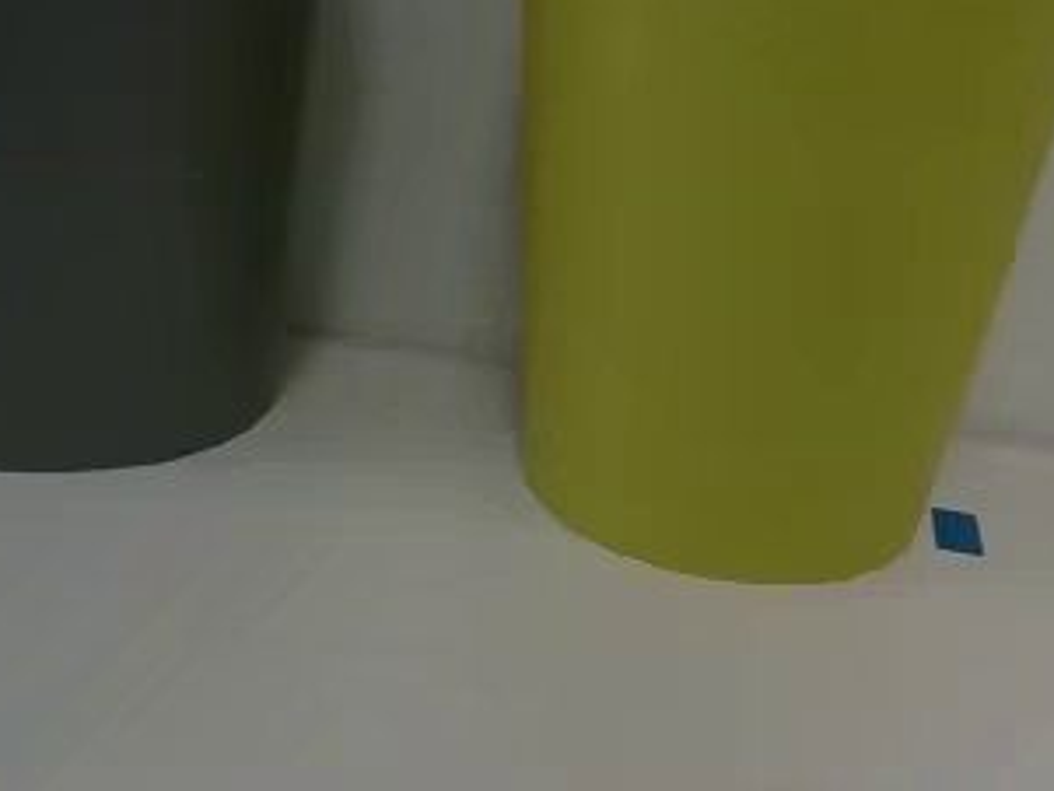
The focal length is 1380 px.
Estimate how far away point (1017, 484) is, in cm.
59.9
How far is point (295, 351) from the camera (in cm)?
60.3
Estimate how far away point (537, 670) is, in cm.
41.4
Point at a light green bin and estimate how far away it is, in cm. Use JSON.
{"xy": [786, 246], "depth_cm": 41.6}
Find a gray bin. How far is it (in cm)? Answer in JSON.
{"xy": [89, 110], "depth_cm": 41.7}
